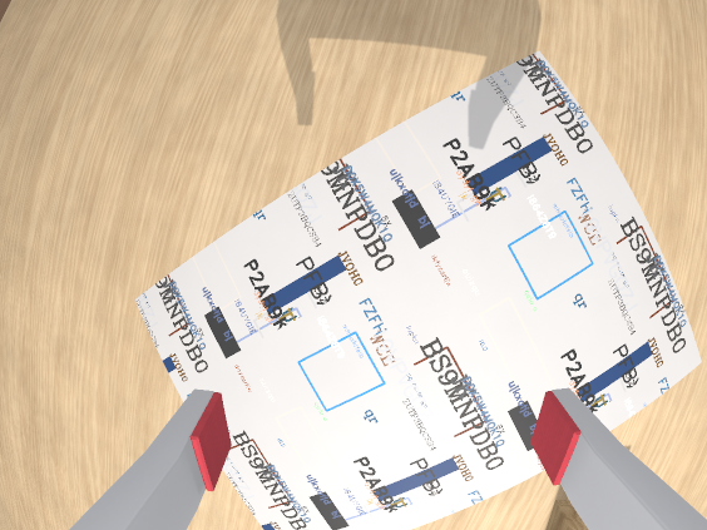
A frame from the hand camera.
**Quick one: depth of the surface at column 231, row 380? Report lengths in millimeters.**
The photo places the surface at column 231, row 380 at a depth of 218 millimeters.

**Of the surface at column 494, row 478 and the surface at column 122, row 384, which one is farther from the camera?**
Of the two, the surface at column 122, row 384 and the surface at column 494, row 478, the farther is the surface at column 122, row 384.

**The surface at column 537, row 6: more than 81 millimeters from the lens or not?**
Yes.

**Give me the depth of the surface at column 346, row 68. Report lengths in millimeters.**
From the look of it, the surface at column 346, row 68 is 206 millimeters from the camera.

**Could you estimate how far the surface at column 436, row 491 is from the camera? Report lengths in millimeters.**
The distance between the lens and the surface at column 436, row 491 is 194 millimeters.

